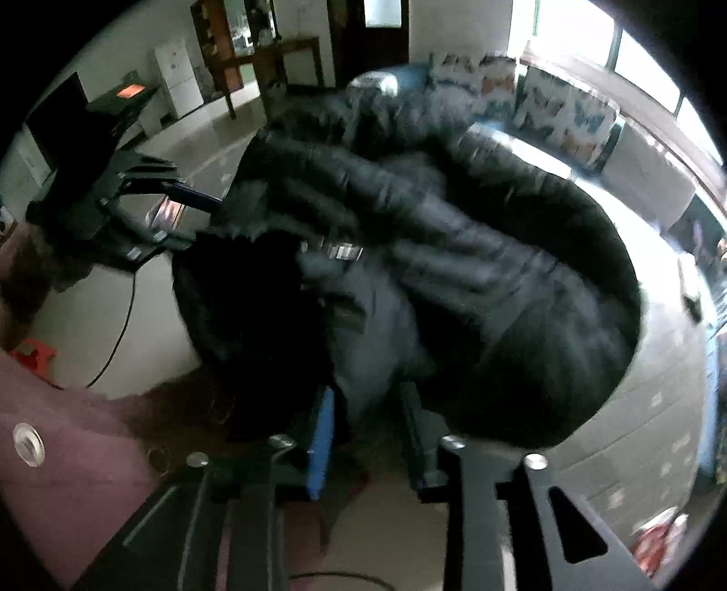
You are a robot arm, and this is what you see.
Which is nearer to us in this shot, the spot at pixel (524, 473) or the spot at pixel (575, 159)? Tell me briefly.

The spot at pixel (524, 473), it seems.

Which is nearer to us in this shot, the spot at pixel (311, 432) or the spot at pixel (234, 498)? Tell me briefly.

The spot at pixel (234, 498), it seems.

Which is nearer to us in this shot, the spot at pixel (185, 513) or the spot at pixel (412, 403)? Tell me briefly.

The spot at pixel (185, 513), it seems.

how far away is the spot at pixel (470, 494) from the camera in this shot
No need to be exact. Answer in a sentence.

It's roughly 6 cm from the lens.

